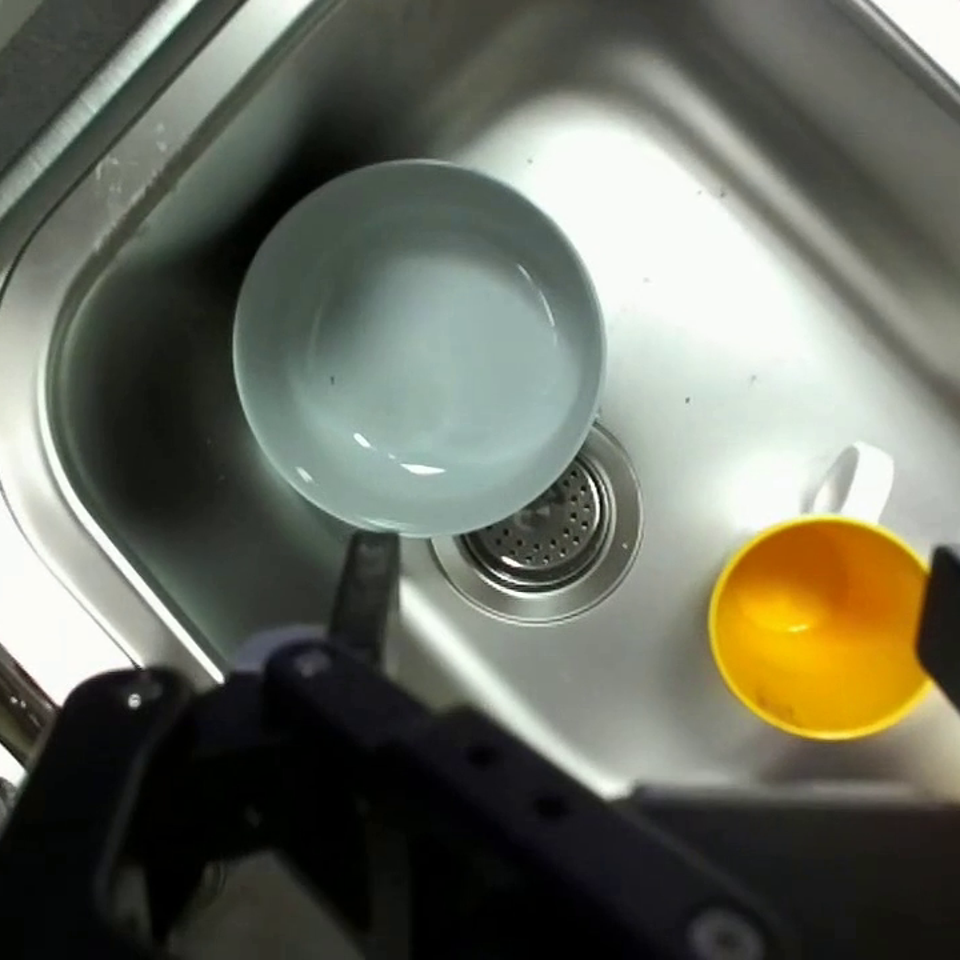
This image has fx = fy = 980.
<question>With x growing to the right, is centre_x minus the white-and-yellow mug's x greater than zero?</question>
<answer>no</answer>
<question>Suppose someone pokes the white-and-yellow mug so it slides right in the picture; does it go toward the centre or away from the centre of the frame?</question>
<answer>away from the centre</answer>
